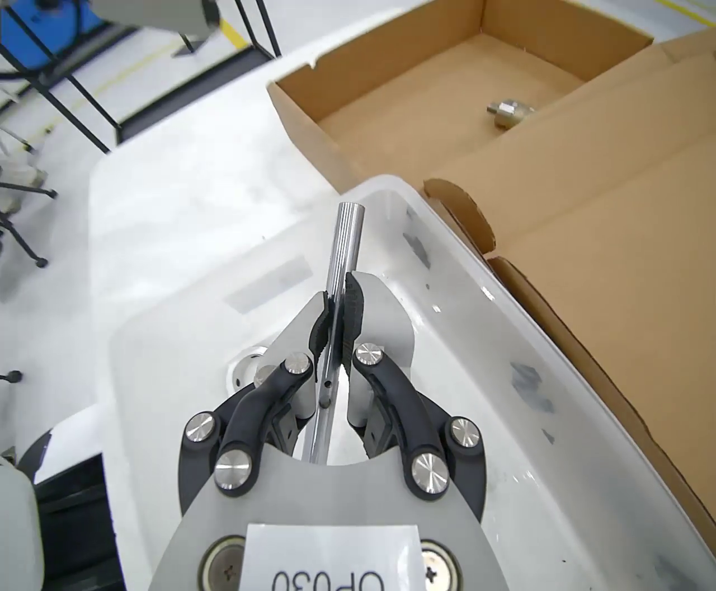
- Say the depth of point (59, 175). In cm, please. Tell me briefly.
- The z-distance from the camera to point (59, 175) is 187.9 centimetres.
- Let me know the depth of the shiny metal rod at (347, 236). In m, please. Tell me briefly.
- The distance from the camera to the shiny metal rod at (347, 236) is 0.128 metres.
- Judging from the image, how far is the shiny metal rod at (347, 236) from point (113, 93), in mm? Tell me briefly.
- Going straight from the shiny metal rod at (347, 236) to point (113, 93) covers 3145 millimetres.
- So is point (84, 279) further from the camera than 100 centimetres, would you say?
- yes
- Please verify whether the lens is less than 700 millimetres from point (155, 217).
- yes
